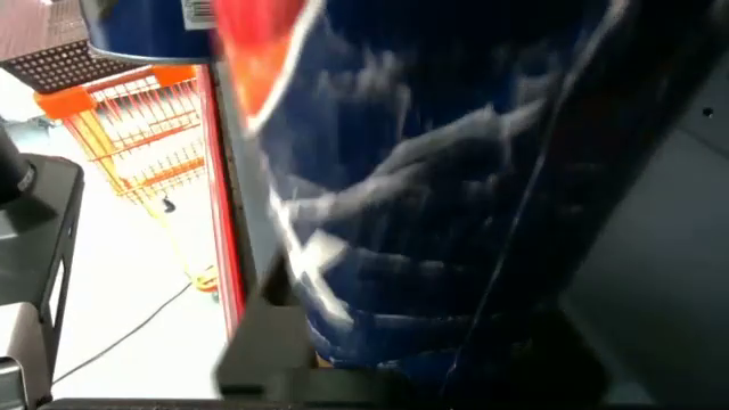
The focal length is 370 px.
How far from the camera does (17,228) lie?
360mm

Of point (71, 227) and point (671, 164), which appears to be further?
point (71, 227)

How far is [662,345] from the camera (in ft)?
0.549

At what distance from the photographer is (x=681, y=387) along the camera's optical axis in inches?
6.13

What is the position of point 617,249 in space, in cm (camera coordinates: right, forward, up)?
(14.1, 20.3, -2.5)

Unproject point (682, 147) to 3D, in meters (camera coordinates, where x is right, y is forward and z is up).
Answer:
(0.220, 0.252, 0.039)

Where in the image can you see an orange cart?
(137,125)

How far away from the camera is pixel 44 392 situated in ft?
1.002

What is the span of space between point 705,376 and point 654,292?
4.0cm

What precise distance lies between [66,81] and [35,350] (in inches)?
18.77

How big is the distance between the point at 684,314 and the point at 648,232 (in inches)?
1.96

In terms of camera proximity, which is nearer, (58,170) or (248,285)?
(248,285)

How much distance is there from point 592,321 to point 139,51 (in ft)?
0.775

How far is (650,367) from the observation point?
16.2 centimetres

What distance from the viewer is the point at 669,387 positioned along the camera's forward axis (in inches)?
6.15

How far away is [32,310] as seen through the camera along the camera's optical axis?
1.027 ft

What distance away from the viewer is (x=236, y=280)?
0.207 metres
